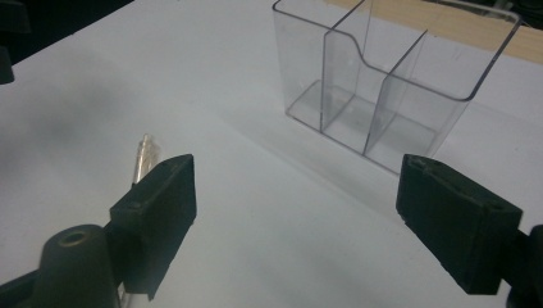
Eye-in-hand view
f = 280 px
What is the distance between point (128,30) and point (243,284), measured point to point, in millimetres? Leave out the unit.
374
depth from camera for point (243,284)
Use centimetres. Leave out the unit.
18.2
